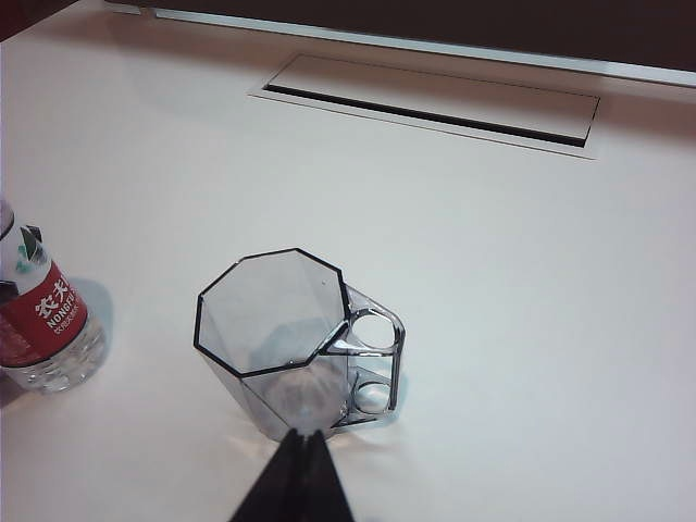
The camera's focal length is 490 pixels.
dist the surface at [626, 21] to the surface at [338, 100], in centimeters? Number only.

30.7

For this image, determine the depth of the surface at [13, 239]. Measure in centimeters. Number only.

28.0

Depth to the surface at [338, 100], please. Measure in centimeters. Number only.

57.7

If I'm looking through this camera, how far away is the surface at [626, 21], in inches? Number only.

19.6

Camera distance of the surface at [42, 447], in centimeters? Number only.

32.0

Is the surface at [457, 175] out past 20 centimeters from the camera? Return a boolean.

true

